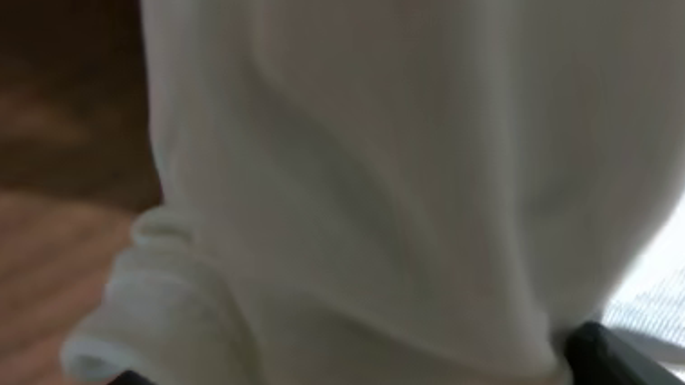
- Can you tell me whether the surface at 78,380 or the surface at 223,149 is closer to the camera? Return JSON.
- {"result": "surface at 223,149"}
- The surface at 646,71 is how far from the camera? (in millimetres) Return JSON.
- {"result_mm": 98}
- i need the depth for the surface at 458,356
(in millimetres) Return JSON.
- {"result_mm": 101}
